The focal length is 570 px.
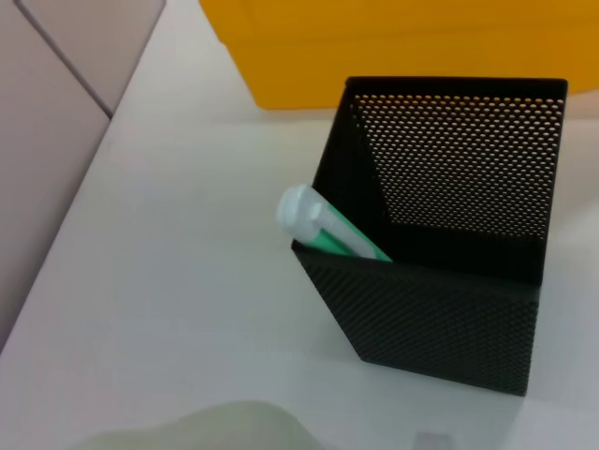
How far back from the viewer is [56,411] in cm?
30.9

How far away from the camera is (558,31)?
26.7 cm

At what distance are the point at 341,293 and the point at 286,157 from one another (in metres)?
0.168

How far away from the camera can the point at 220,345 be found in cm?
29.9

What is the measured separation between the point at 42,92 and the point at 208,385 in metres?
0.202

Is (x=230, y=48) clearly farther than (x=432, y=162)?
Yes

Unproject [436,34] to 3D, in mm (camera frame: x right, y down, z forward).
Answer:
(71, -95, 283)

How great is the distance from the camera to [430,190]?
0.836ft

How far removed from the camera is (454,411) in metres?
0.250

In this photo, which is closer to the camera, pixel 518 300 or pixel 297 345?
pixel 518 300

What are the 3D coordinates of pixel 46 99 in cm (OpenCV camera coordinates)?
(-15.0, -7.8, 35.0)

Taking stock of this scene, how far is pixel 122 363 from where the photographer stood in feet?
1.022

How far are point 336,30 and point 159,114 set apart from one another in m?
0.161

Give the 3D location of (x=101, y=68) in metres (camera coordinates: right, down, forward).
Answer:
(-0.131, -0.108, 0.393)

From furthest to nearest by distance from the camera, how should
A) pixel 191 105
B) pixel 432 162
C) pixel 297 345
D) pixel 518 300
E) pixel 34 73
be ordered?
pixel 191 105, pixel 34 73, pixel 297 345, pixel 432 162, pixel 518 300

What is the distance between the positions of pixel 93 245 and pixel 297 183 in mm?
135

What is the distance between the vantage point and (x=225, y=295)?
314mm

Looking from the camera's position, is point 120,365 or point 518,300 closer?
point 518,300

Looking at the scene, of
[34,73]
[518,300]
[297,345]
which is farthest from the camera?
[34,73]

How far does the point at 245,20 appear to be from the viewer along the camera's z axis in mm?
298

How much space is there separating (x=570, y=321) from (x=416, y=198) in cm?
8.6

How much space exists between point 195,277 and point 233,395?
0.074 m

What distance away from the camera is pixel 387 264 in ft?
0.561
